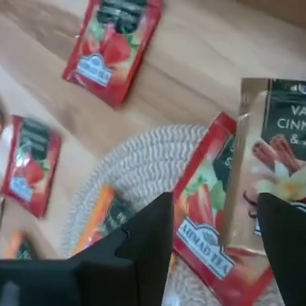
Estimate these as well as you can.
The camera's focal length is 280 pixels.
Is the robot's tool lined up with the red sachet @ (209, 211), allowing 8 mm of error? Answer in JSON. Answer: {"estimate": false}
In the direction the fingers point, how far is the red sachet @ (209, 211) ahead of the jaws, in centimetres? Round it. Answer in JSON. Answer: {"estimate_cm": 2}
